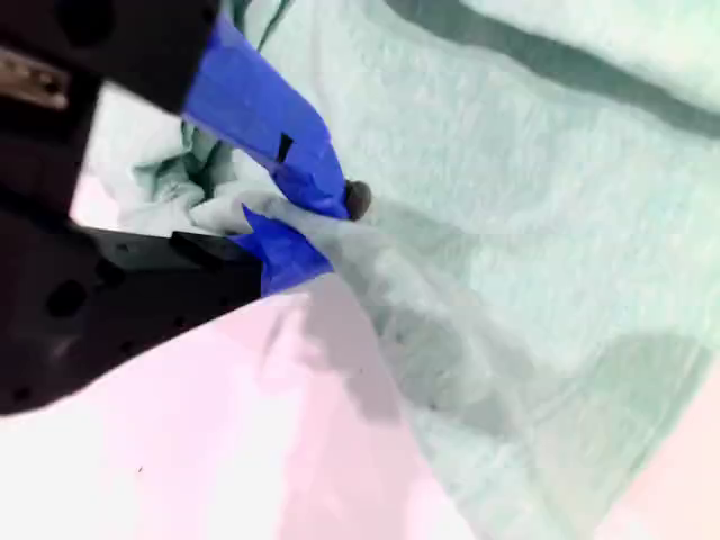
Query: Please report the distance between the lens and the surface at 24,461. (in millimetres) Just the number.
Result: 263
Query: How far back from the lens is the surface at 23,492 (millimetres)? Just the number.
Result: 263
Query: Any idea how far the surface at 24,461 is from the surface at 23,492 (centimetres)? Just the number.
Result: 1.8
